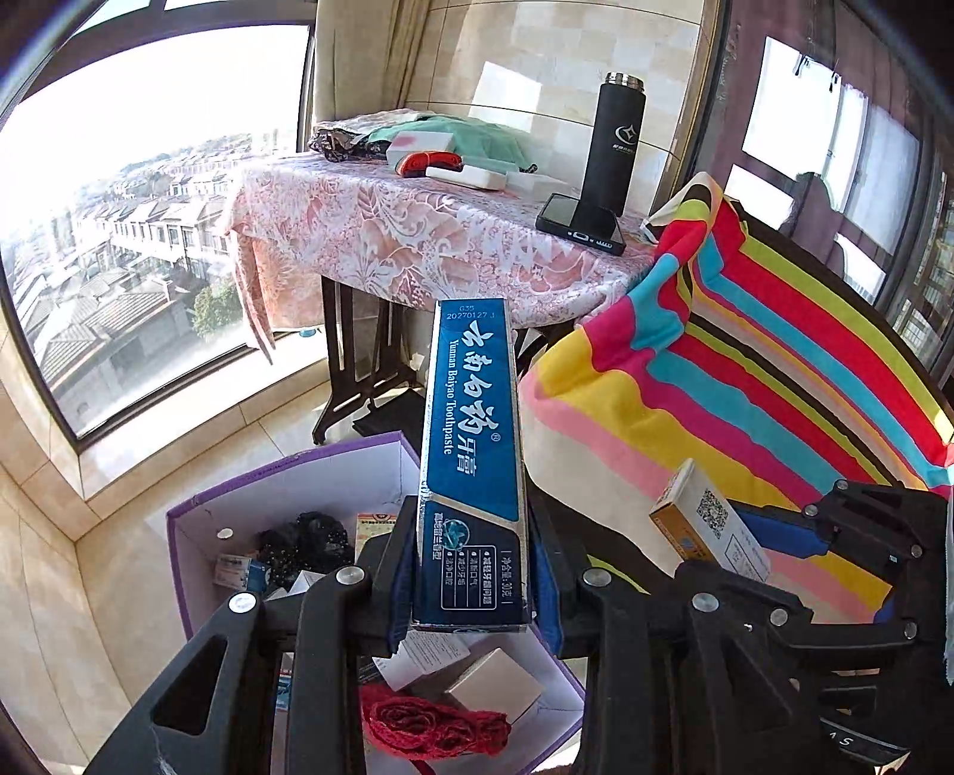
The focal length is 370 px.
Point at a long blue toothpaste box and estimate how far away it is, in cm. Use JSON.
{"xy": [471, 453], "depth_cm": 10.3}
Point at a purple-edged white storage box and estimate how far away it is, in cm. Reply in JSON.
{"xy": [263, 495], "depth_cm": 29.5}
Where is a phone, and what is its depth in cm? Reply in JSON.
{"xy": [582, 224], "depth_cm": 29.2}
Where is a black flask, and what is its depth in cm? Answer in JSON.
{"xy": [615, 149], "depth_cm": 37.0}
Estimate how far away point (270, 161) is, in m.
0.505
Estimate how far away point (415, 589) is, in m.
0.086
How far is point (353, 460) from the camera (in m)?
0.333
